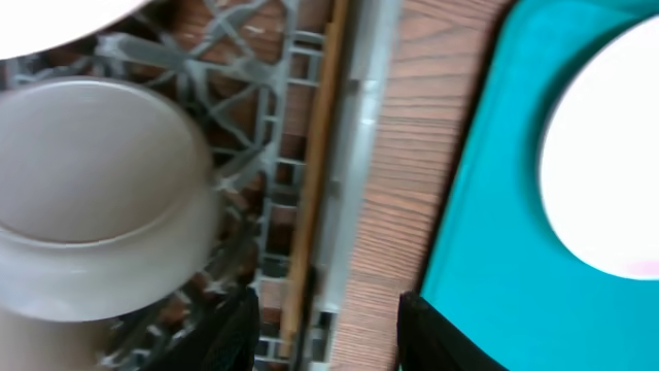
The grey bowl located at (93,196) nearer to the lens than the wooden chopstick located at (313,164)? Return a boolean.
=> true
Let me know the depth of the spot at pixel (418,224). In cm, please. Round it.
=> 26 cm
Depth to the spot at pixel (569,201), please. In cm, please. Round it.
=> 24 cm
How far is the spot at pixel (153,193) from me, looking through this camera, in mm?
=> 141 mm
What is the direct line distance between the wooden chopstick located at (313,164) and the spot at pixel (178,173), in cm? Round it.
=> 10 cm
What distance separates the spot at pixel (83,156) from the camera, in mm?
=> 139 mm
